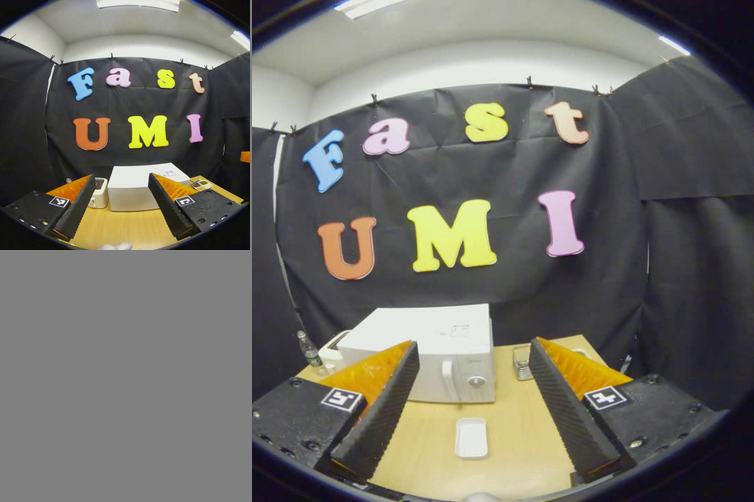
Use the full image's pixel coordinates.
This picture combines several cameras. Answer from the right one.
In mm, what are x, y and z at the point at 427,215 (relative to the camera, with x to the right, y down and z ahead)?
(-323, -176, 913)

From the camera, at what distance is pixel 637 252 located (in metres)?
0.954

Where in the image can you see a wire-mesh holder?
(521, 362)

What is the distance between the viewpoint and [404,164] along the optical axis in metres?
0.855

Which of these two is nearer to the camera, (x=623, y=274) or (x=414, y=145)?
(x=414, y=145)

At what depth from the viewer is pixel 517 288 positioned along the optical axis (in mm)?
944

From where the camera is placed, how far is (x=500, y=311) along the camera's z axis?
3.117ft

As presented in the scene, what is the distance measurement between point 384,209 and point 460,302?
58.6 cm

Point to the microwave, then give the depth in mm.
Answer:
(428,352), 446 mm

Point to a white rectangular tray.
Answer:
(471, 437)

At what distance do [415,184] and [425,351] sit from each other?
76.8cm

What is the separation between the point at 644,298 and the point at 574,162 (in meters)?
0.842

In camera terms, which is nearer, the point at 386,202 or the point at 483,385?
the point at 483,385

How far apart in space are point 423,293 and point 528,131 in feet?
3.178

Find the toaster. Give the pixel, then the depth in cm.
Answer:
[334,352], 48.9 cm

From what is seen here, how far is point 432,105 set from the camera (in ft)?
2.691

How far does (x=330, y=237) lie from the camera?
2.698 ft

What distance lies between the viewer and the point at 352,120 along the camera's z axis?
759 millimetres

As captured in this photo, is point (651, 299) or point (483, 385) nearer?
point (483, 385)

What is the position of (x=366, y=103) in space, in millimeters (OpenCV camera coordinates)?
(-676, -922, 757)

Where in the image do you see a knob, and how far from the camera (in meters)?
[475, 381], 0.462 meters

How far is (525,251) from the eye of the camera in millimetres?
935
